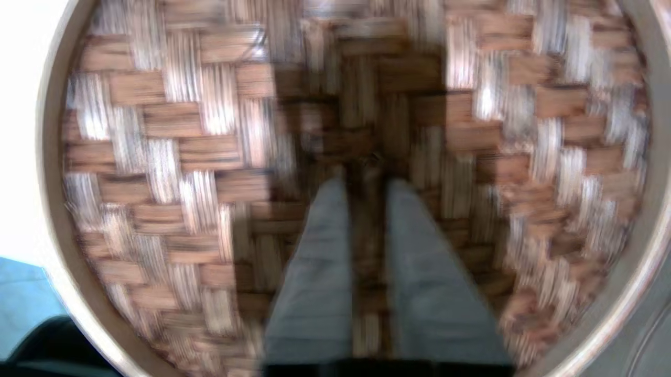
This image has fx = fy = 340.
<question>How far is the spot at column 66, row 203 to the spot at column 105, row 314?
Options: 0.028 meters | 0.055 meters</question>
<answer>0.055 meters</answer>
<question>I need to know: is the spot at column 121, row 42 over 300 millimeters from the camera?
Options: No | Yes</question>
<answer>No</answer>
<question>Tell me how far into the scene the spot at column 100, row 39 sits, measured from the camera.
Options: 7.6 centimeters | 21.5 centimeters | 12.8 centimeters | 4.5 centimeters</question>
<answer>12.8 centimeters</answer>
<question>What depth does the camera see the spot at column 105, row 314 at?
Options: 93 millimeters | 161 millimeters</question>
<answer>161 millimeters</answer>
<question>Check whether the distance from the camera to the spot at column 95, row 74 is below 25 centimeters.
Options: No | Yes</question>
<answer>Yes</answer>
